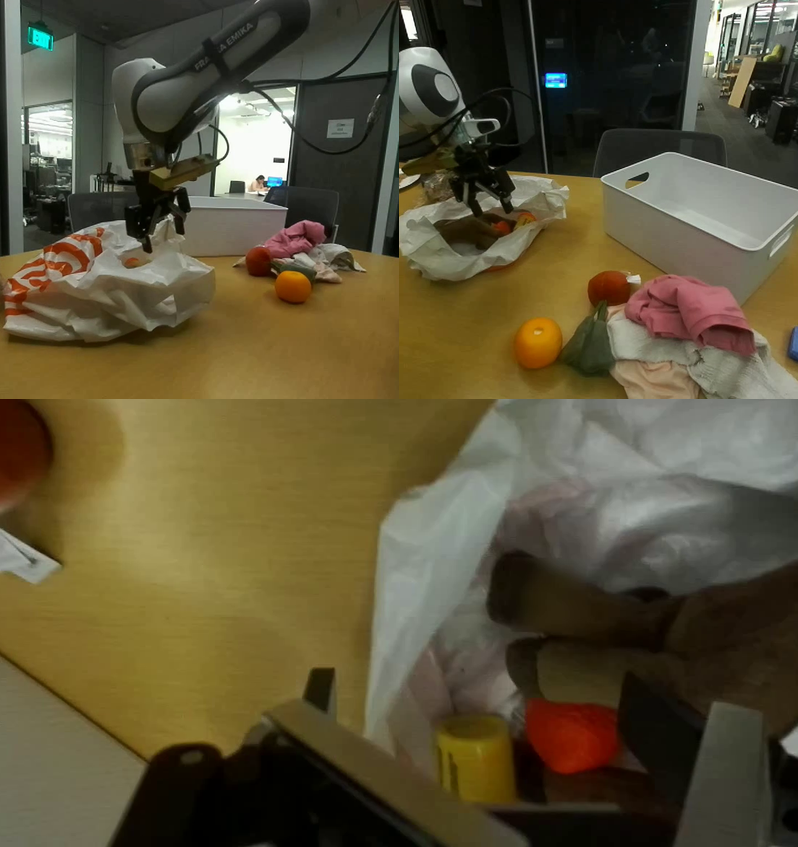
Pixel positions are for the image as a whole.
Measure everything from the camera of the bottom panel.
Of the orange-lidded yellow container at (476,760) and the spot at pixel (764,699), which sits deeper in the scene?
The orange-lidded yellow container at (476,760) is more distant.

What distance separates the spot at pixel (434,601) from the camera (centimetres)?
Depth: 24 centimetres.

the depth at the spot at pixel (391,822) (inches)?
That's 3 inches.

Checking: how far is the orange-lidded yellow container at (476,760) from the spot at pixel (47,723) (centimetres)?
Close to 30 centimetres.

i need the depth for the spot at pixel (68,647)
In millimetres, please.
Around 363 millimetres.

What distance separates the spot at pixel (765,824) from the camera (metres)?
0.09 metres, roughly.

